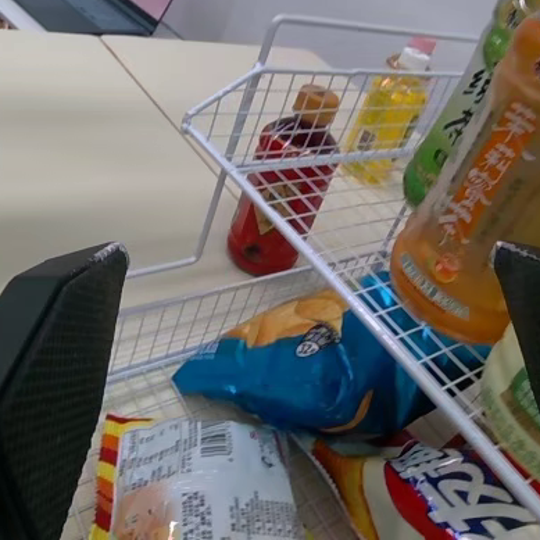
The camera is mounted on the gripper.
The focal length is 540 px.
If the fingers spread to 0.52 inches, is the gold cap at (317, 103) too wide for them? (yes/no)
yes

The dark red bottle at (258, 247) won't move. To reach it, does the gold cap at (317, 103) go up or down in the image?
down

